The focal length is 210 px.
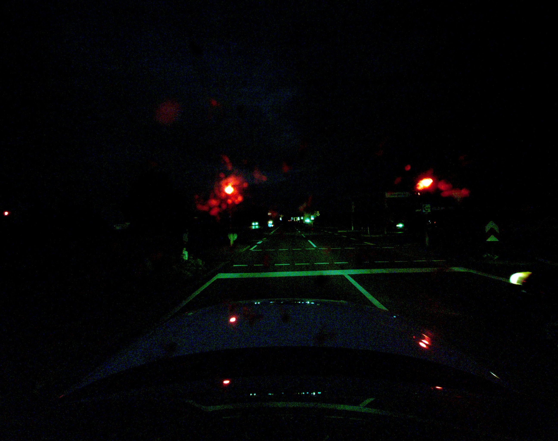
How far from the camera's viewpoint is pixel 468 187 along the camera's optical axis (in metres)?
11.3

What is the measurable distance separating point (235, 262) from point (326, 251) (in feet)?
14.7

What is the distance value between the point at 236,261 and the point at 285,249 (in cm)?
355

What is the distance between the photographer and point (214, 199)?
3683 cm

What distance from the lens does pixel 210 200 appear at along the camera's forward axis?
121ft

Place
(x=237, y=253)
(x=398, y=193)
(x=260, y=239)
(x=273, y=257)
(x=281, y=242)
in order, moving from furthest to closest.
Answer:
(x=398, y=193)
(x=260, y=239)
(x=281, y=242)
(x=237, y=253)
(x=273, y=257)

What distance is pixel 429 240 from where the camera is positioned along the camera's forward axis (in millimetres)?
13722

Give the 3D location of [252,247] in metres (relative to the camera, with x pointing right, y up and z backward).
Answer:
(-1.76, -1.61, -12.03)

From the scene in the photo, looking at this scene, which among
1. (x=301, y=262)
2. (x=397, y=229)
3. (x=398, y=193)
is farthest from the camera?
(x=397, y=229)

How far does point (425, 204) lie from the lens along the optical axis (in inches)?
440

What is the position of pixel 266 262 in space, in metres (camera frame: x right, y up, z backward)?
(-0.58, -1.56, -7.56)

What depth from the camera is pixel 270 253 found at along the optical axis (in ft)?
31.6

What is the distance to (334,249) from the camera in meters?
10.6

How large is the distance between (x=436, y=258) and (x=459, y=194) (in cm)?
591

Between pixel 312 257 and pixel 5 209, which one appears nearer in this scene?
pixel 312 257

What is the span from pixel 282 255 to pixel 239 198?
4.67 meters

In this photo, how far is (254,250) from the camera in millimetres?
10690

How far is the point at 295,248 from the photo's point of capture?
439 inches

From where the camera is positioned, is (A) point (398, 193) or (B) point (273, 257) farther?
(A) point (398, 193)

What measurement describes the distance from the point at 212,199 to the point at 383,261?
33.8 meters

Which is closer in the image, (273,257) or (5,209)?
(273,257)

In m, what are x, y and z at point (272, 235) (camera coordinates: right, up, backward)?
(-1.05, -1.68, -21.30)

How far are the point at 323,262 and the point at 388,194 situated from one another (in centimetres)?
1433
